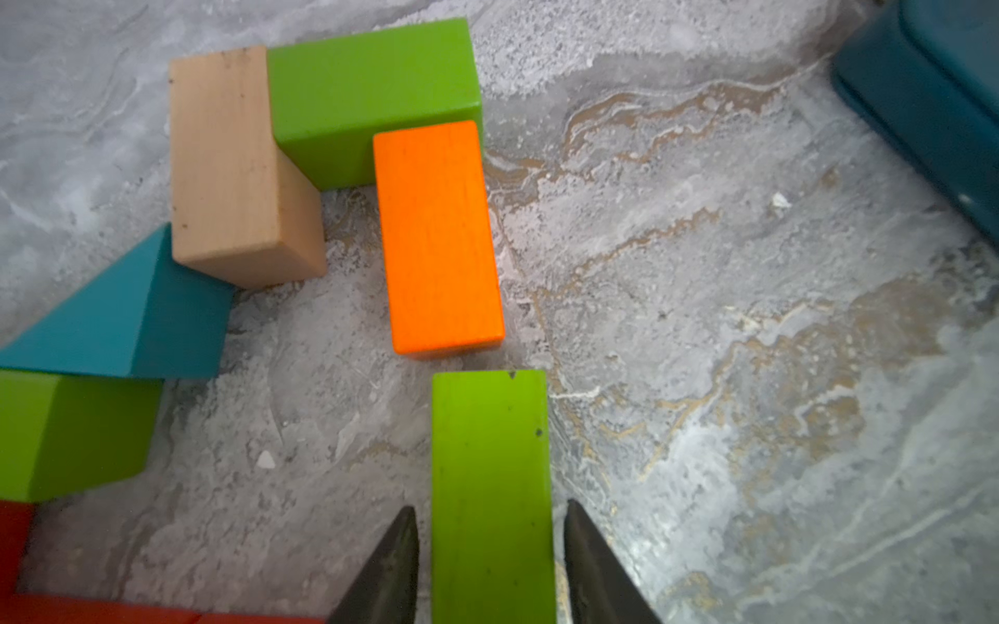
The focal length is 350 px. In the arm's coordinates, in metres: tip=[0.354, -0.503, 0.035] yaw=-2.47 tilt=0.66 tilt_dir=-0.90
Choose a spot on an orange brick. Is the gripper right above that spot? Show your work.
Orange brick: pixel (437, 238)
Spot straight below the gripper: (490, 516)
Offset right in the image ≈ -0.014 m
Offset up in the image ≈ 0.070 m
Image right, in the arm's axes = (cos(yaw), sin(yaw)) = (cos(-2.47), sin(-2.47)) = (-0.783, -0.622)
Image up, in the arm's axes = (-sin(yaw), cos(yaw)) = (0.622, -0.783)
Move = offset right × image right + offset up × image up = -0.014 × (-0.783, -0.622) + 0.070 × (0.622, -0.783) = (0.055, -0.046) m
Goal = tip + move = (0.354, -0.503) + (0.055, -0.046) = (0.409, -0.549) m
Length of the move = √(0.055² + (-0.046)²) = 0.072 m
Lined up (within 0.02 m)? 0.072 ≥ 0.02, so no
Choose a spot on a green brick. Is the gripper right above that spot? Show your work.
Green brick: pixel (489, 475)
Spot straight below the gripper: (490, 516)
Offset right in the image ≈ 0.000 m
Offset up in the image ≈ 0.013 m
Image right, in the arm's axes = (cos(yaw), sin(yaw)) = (cos(-2.47), sin(-2.47)) = (-0.783, -0.622)
Image up, in the arm's axes = (-sin(yaw), cos(yaw)) = (0.622, -0.783)
Move = offset right × image right + offset up × image up = 0.000 × (-0.783, -0.622) + 0.013 × (0.622, -0.783) = (0.008, -0.010) m
Goal = tip + move = (0.354, -0.503) + (0.008, -0.010) = (0.362, -0.513) m
Length of the move = √(0.008² + (-0.010)²) = 0.013 m
Lined up (within 0.02 m)? 0.013 < 0.02, so yes
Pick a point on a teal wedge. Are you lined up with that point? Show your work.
Teal wedge: pixel (124, 319)
Spot straight below the gripper: (490, 516)
Offset right in the image ≈ -0.094 m
Offset up in the image ≈ 0.048 m
Image right, in the arm's axes = (cos(yaw), sin(yaw)) = (cos(-2.47), sin(-2.47)) = (-0.783, -0.622)
Image up, in the arm's axes = (-sin(yaw), cos(yaw)) = (0.622, -0.783)
Move = offset right × image right + offset up × image up = -0.094 × (-0.783, -0.622) + 0.048 × (0.622, -0.783) = (0.103, 0.021) m
Goal = tip + move = (0.354, -0.503) + (0.103, 0.021) = (0.457, -0.482) m
Length of the move = √(0.103² + 0.021²) = 0.105 m
Lined up (within 0.02 m)? 0.105 ≥ 0.02, so no
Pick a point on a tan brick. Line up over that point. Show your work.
Tan brick: pixel (227, 161)
Spot straight below the gripper: (490, 516)
Offset right in the image ≈ -0.072 m
Offset up in the image ≈ 0.089 m
Image right, in the arm's axes = (cos(yaw), sin(yaw)) = (cos(-2.47), sin(-2.47)) = (-0.783, -0.622)
Image up, in the arm's axes = (-sin(yaw), cos(yaw)) = (0.622, -0.783)
Move = offset right × image right + offset up × image up = -0.072 × (-0.783, -0.622) + 0.089 × (0.622, -0.783) = (0.112, -0.025) m
Goal = tip + move = (0.354, -0.503) + (0.112, -0.025) = (0.466, -0.528) m
Length of the move = √(0.112² + (-0.025)²) = 0.115 m
Lined up before moving (within 0.02 m)? 0.115 ≥ 0.02, so no
